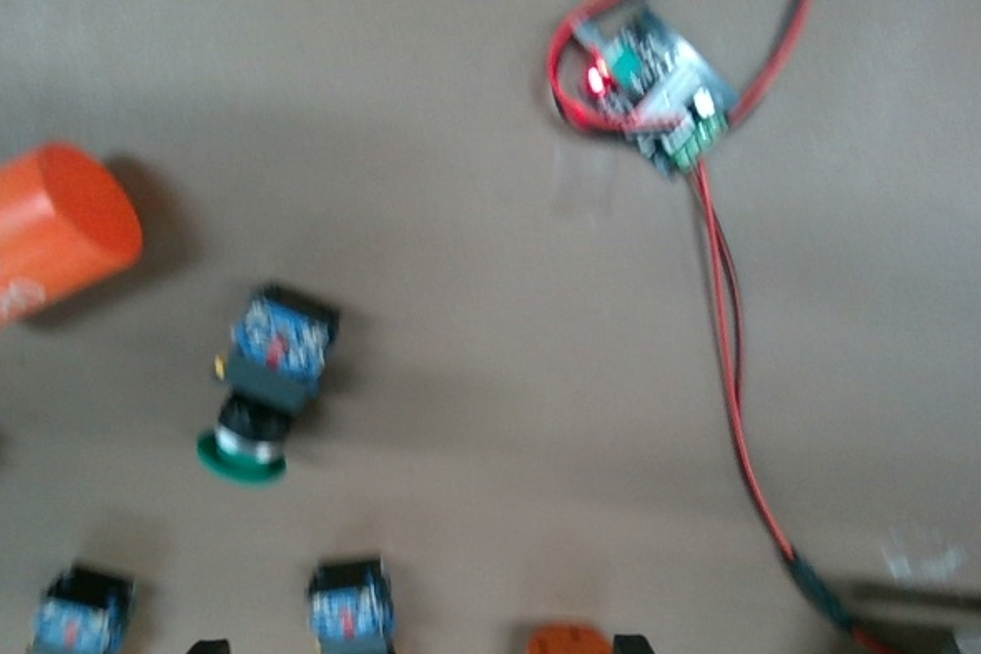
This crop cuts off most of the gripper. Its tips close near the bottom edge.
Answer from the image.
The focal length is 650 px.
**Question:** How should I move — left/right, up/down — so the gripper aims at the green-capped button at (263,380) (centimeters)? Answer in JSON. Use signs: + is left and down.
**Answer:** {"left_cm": 7.0, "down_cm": -6.5}

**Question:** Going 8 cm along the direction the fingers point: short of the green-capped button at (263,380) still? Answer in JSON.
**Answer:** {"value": true}

